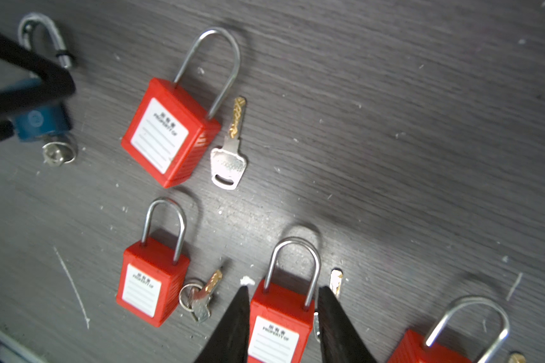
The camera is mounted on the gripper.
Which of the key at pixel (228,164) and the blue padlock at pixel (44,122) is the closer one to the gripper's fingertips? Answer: the key
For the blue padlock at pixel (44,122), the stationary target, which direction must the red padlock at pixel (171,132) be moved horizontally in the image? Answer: left
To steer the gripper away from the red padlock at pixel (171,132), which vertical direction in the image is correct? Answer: down
